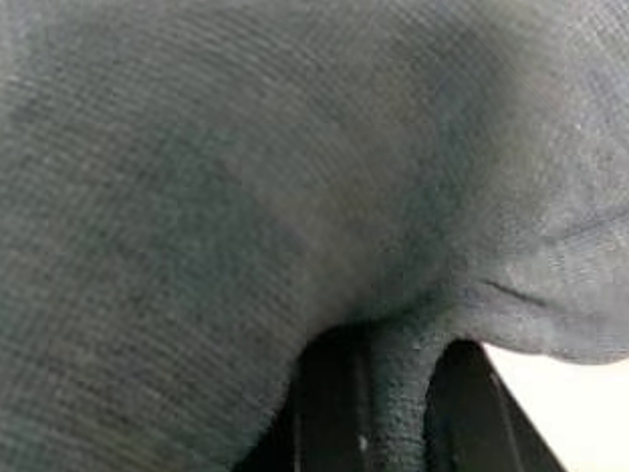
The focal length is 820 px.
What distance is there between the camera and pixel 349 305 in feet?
0.247

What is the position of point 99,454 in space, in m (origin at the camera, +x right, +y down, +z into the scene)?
(-0.016, 0.016, 0.060)

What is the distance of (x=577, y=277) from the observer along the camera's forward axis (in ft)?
0.312

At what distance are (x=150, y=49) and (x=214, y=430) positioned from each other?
31mm

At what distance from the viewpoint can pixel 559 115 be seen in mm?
84

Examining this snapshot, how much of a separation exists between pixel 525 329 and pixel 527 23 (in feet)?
0.111

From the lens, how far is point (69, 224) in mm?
60

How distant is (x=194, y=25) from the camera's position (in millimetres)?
65

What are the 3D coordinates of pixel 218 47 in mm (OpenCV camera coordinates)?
(-8, -15, 65)

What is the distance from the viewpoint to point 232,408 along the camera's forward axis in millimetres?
68

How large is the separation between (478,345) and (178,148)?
3.8 centimetres

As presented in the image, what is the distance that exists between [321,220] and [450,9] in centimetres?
2.3

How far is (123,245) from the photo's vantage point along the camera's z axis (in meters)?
0.061

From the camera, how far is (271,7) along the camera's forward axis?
6.7cm

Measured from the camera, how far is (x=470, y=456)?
0.072 m

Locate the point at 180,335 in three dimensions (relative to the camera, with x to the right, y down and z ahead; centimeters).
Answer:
(-1.0, 0.8, 6.3)

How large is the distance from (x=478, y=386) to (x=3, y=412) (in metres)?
0.043
